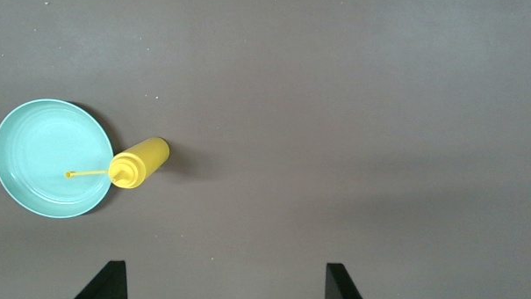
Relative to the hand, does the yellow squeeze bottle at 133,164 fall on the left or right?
I'm going with left.
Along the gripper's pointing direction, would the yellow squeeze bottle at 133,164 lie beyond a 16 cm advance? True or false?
true
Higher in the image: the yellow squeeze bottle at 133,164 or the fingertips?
In the image, the yellow squeeze bottle at 133,164 appears higher than the fingertips.
